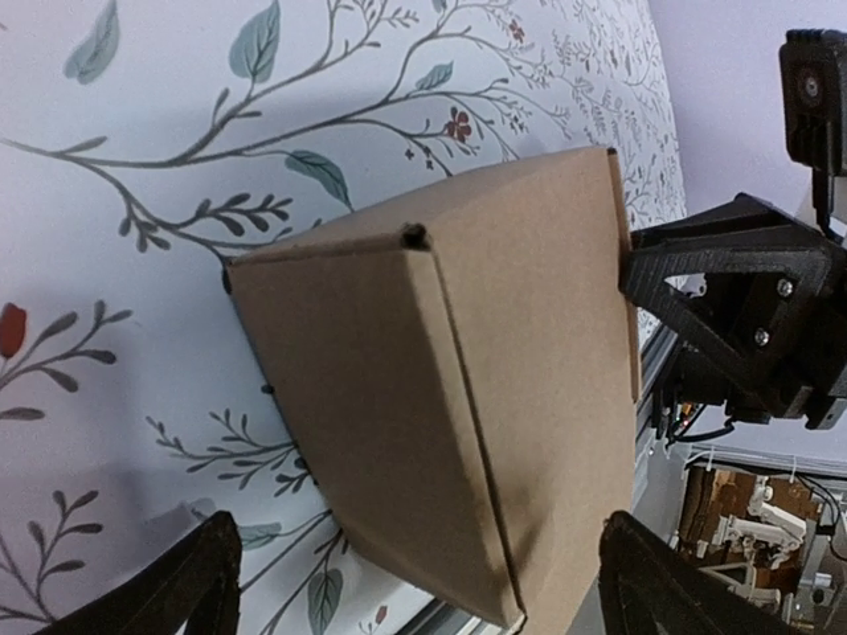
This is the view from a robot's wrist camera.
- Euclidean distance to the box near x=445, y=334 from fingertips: 5 centimeters
